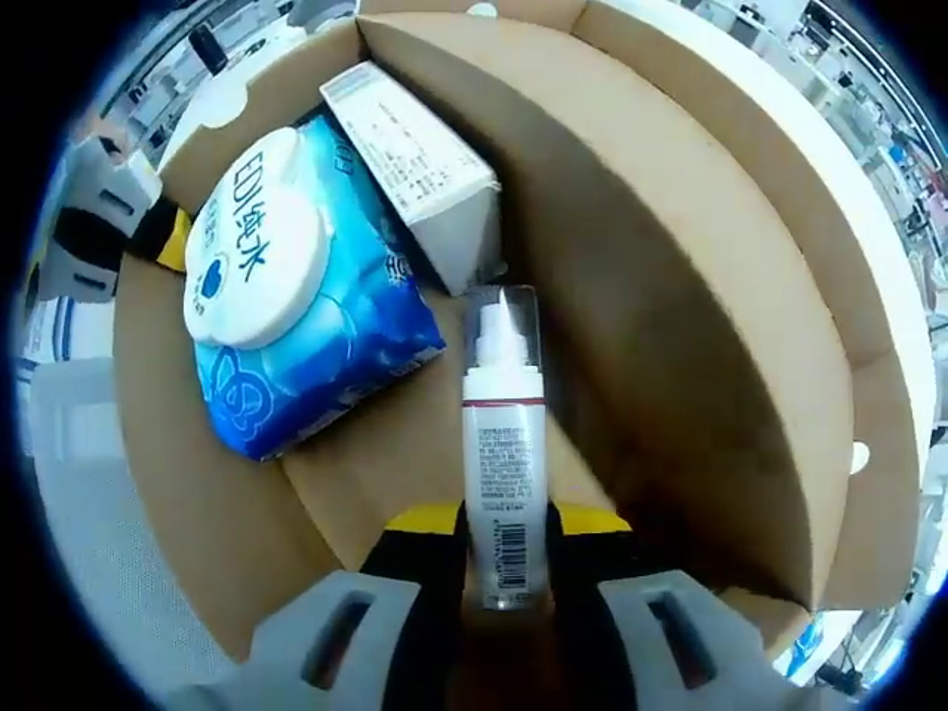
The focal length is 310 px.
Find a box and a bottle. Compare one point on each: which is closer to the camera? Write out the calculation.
Box: pixel (439, 185), depth ≈ 6.9 cm
Bottle: pixel (505, 411), depth ≈ 9.7 cm
Depths: 6.9 < 9.7
Closer: box
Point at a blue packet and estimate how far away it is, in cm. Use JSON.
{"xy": [307, 314], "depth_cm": 7.7}
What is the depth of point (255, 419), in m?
0.081
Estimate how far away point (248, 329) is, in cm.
7.0
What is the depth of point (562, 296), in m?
0.092
